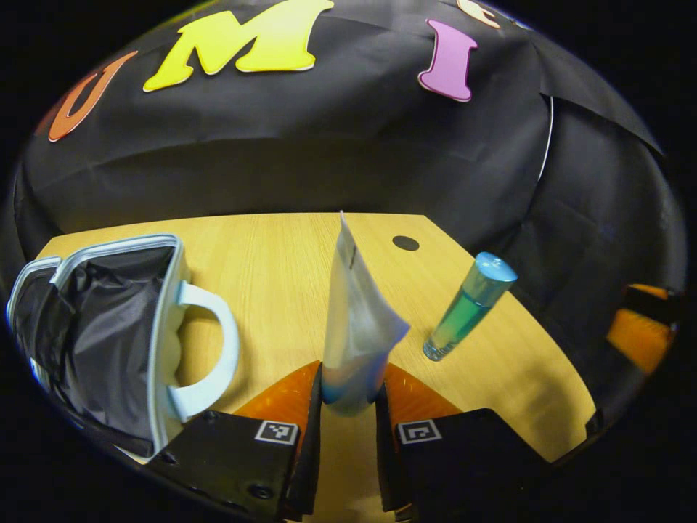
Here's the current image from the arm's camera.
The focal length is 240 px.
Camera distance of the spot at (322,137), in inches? Roughly 14.8 in.
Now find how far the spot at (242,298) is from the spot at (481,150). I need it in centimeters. I get 63.7 cm.
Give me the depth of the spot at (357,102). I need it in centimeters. 33.9 cm from the camera.
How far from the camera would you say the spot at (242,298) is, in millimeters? Around 259 mm.
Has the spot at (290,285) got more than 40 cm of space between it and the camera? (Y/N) N
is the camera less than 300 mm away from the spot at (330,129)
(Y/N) N
